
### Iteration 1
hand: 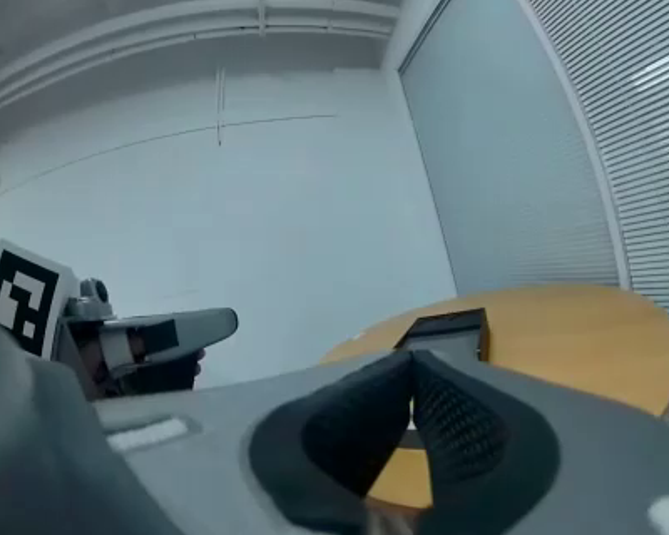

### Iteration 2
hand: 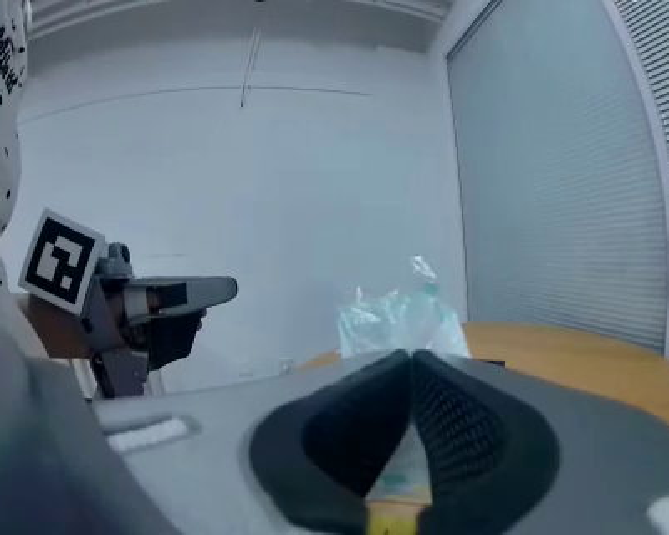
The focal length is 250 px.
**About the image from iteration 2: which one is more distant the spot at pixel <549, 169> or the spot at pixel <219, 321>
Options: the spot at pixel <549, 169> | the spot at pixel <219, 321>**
the spot at pixel <219, 321>

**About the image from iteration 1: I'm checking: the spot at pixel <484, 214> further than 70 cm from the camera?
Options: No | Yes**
Yes

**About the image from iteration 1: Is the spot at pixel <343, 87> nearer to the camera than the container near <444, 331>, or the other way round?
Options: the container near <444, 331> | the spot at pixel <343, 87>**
the container near <444, 331>

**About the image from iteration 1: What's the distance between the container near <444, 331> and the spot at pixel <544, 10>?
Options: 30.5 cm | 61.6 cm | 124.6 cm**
124.6 cm

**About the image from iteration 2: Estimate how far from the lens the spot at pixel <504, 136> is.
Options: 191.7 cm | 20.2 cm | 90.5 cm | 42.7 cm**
90.5 cm

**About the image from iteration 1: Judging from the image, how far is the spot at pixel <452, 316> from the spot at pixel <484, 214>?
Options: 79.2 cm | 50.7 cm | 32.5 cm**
79.2 cm

